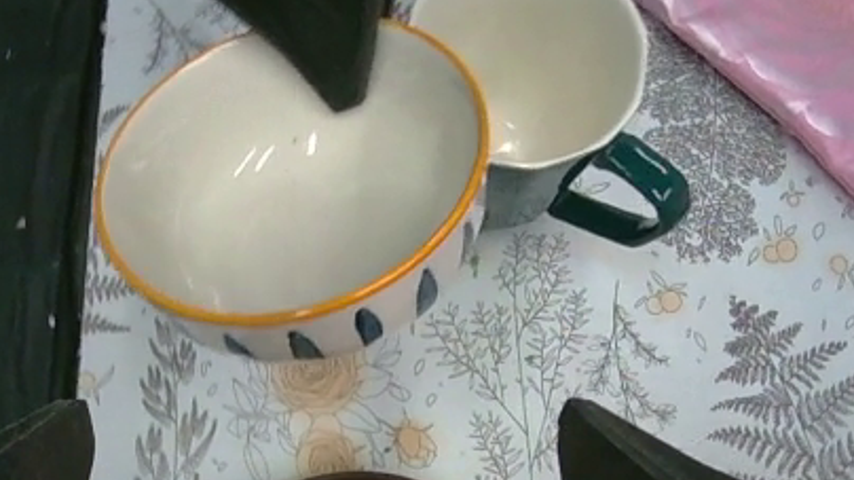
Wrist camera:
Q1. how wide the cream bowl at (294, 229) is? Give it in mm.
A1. roughly 105 mm

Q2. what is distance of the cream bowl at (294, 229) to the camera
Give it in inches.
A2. Close to 10.5 in.

